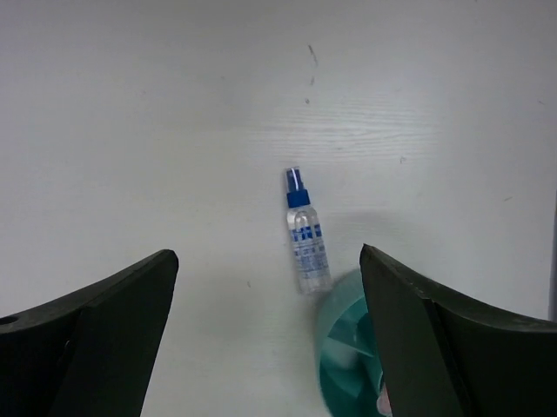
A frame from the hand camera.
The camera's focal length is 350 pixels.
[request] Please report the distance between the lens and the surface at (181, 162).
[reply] Somewhere near 36.8 cm.
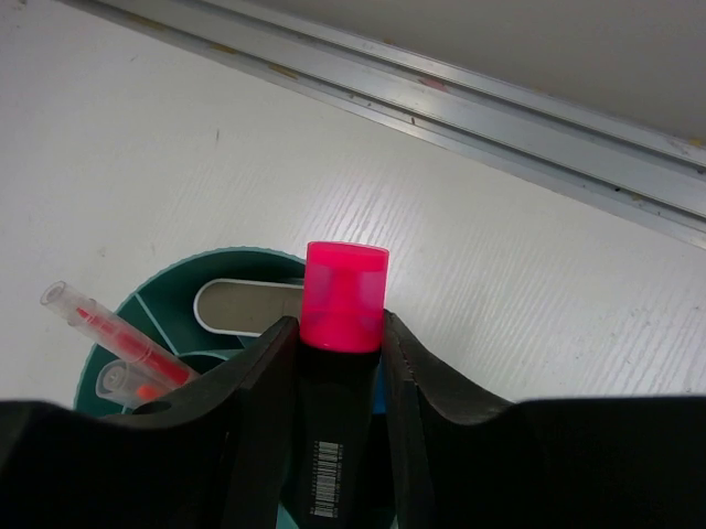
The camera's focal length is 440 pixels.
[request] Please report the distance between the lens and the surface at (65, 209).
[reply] Somewhere near 32.4 cm.
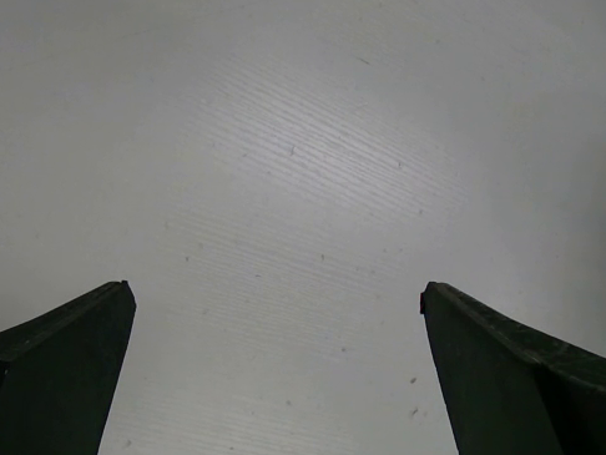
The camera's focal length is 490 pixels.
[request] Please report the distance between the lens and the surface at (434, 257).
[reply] Somewhere near 39.5 cm.
